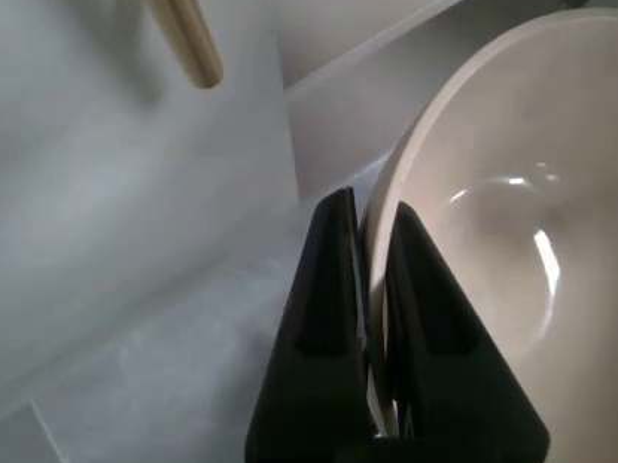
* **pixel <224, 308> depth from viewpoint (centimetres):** 69
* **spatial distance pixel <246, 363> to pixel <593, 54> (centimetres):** 63
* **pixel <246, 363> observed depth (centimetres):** 69
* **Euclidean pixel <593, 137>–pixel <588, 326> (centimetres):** 7
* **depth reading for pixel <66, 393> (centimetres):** 67
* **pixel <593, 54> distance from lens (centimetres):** 13
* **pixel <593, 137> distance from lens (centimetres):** 16
